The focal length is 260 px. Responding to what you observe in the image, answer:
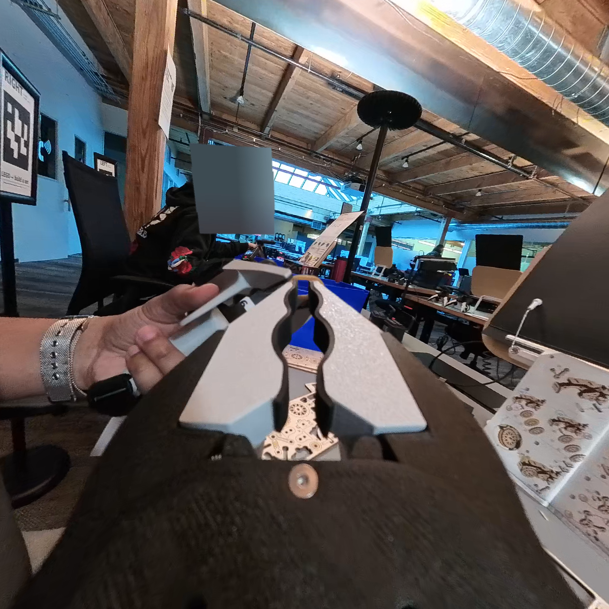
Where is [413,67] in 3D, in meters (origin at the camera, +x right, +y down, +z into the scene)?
(0.926, -2.018, 2.171)

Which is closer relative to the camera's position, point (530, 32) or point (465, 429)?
point (465, 429)

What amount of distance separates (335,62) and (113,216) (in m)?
2.213

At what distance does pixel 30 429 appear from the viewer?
104.7 centimetres

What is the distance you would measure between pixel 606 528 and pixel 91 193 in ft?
4.920

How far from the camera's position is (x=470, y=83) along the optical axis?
2.325m

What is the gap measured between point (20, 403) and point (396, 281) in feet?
9.470

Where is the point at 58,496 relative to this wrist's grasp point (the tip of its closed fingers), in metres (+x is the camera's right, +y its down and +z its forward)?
(-0.812, 0.648, 0.692)

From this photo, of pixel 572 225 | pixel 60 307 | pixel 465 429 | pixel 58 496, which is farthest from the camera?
pixel 60 307

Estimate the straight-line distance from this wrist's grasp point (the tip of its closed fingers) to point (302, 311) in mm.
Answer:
21

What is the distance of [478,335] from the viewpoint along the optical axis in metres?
1.884

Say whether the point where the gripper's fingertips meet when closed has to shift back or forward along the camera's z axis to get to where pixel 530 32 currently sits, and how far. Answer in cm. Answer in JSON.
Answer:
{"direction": "forward", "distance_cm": 161.8}

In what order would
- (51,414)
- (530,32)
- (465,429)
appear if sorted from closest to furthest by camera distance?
(465,429) < (51,414) < (530,32)

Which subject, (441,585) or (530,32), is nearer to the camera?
(441,585)

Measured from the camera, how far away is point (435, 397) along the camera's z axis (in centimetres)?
7.1

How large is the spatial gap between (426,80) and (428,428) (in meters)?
3.132

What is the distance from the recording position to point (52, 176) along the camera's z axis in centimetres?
371.5

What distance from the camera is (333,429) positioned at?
0.075 m

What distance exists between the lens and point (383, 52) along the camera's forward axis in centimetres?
209.0

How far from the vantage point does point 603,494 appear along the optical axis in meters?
0.258

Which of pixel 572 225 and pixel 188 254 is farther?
pixel 188 254

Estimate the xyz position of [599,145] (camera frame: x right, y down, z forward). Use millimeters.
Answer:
(3504, -1887, 3030)

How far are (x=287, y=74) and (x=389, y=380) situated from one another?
5.010 m

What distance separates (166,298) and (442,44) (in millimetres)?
3177

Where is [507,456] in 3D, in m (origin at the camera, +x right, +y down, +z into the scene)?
(0.254, 0.191, 0.320)

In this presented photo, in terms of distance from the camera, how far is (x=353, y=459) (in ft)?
0.185

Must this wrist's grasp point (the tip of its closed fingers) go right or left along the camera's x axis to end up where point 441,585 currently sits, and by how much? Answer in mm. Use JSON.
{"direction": "right", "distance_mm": 21}
